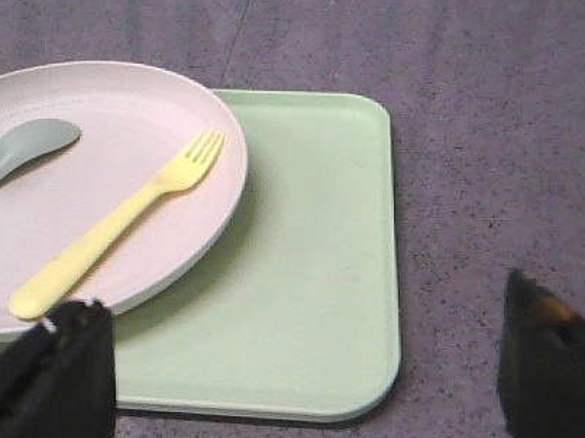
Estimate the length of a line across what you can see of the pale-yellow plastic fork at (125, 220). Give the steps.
True size ~ 16.3 cm
Endpoints: (15, 315), (224, 136)
Size in the image = sqrt((224 - 15)**2 + (315 - 136)**2) = 275 px
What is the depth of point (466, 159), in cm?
47.2
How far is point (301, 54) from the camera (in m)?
0.60
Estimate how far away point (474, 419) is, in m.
0.31
